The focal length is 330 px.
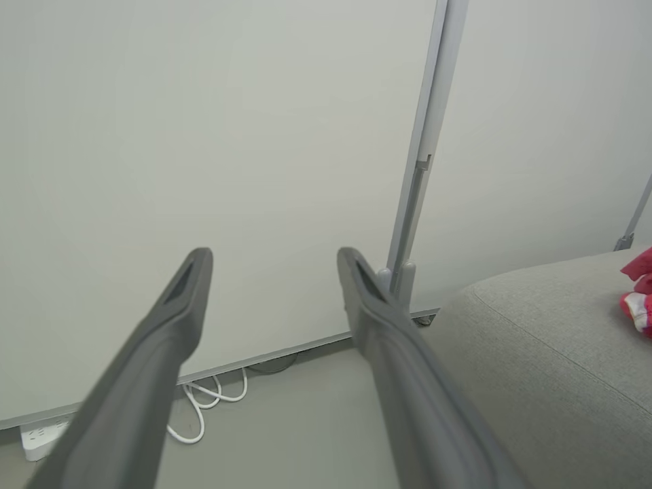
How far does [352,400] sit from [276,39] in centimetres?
71.0

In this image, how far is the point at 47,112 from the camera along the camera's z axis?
373 millimetres

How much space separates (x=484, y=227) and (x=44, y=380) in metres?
1.023

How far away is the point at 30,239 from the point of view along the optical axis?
0.417 meters

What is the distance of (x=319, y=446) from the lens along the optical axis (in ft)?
2.094

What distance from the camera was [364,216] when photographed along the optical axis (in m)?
0.705

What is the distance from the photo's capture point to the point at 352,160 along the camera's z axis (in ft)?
2.082

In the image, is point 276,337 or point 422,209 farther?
point 422,209

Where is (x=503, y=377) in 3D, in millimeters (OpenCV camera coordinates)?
(234, 176, 474)

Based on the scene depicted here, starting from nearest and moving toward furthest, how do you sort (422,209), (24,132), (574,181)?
(24,132) < (422,209) < (574,181)

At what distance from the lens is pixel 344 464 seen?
2.010 feet

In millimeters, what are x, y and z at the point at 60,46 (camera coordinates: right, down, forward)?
(-323, -244, 355)

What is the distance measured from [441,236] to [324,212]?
359 millimetres

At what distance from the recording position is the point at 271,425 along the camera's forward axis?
66.2cm

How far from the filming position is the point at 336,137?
1.968 ft

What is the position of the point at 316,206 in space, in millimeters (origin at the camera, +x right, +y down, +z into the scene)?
(-19, -74, 637)

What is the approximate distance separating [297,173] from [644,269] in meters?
0.498

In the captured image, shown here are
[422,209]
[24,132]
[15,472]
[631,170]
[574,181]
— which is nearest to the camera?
[24,132]

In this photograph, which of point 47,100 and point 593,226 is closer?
point 47,100

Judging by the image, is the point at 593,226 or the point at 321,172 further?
the point at 593,226

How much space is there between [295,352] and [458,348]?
365 millimetres

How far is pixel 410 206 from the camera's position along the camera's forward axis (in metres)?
0.773

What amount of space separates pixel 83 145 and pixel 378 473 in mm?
711
